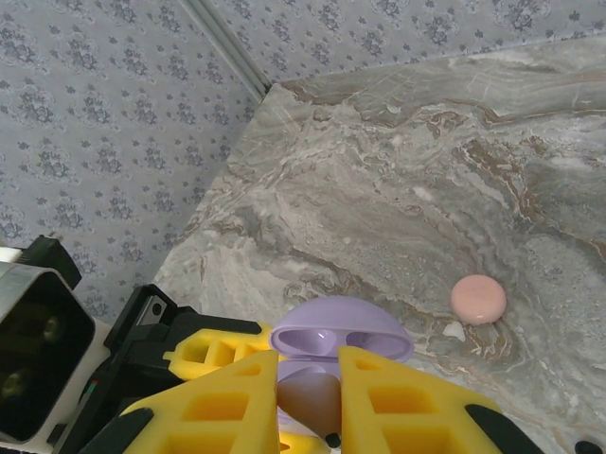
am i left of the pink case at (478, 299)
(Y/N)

Y.

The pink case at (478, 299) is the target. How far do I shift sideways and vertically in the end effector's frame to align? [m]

Right: 0.164 m; down: 0.144 m.

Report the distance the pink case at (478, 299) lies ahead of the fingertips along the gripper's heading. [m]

Approx. 0.217 m.

